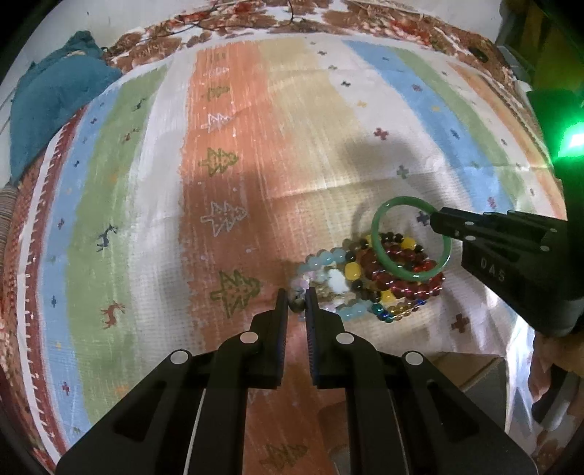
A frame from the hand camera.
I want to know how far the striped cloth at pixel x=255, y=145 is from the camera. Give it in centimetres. Depth: 22.1 centimetres.
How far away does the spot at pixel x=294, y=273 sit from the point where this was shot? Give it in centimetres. 17.7 centimetres, roughly.
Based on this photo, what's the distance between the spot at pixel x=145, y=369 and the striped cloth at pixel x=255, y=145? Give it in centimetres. Somewhere around 24.5 centimetres.
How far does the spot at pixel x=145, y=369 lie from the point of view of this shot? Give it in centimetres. 13.9 centimetres or so.
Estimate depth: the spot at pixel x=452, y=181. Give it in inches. About 8.5 inches.
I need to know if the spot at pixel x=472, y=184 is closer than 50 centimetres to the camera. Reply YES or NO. YES
